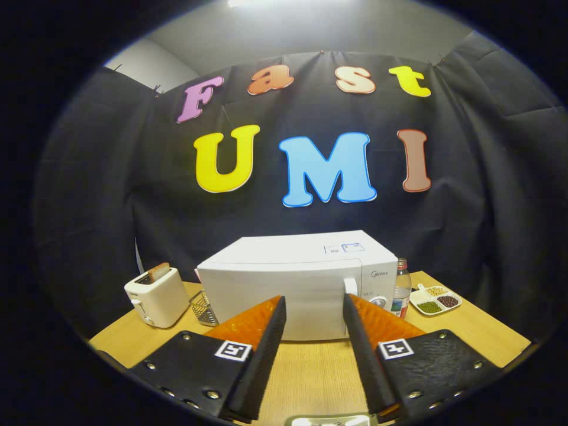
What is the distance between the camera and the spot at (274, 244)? roughly 483 mm
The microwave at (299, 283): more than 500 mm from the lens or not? no
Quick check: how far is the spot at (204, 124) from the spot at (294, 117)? roughly 427 mm
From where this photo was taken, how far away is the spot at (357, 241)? roughly 435 mm
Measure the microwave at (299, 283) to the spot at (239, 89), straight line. roughly 969 mm
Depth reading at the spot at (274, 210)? roughly 721 mm
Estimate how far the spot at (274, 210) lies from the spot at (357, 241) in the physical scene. roughly 365 mm
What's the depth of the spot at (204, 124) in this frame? roughly 771 mm
